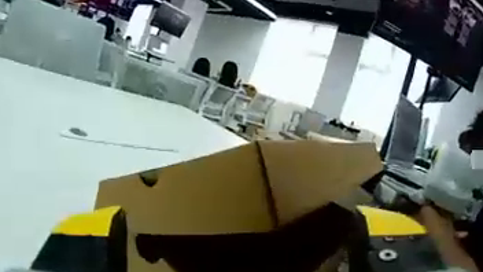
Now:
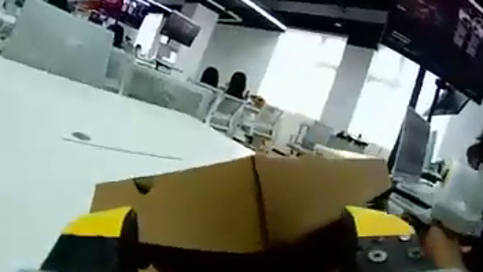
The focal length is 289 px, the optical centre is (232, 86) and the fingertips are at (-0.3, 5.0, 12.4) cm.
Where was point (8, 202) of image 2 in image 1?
[9, 203]
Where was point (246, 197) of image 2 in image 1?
[252, 183]
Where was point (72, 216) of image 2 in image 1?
[61, 215]
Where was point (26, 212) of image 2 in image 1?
[28, 211]
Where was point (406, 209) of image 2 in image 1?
[399, 191]
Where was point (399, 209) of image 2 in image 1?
[392, 191]
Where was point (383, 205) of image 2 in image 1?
[377, 188]
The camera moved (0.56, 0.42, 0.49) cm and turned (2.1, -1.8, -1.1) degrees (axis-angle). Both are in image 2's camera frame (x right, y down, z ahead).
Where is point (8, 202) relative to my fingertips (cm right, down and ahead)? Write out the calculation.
In image 1: (9, 203)
Lens distortion: too large to triangulate
Estimated depth: about 22.3 cm
Right of the camera: about -24.2 cm
Down from the camera: about 12.6 cm
Offset = (right, down, depth) - fingertips = (-24.2, 12.6, 22.3) - (-0.3, 5.0, 12.4) = (-23.9, 7.6, 9.9) cm
Between the fingers? no
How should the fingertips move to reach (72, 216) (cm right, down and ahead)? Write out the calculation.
In image 1: (61, 215)
Lens distortion: too large to triangulate
Estimated depth: about 26.9 cm
Right of the camera: about -18.4 cm
Down from the camera: about 14.9 cm
Offset = (right, down, depth) - fingertips = (-18.4, 14.9, 26.9) - (-0.3, 5.0, 12.4) = (-18.1, 9.9, 14.5) cm
Between the fingers? no
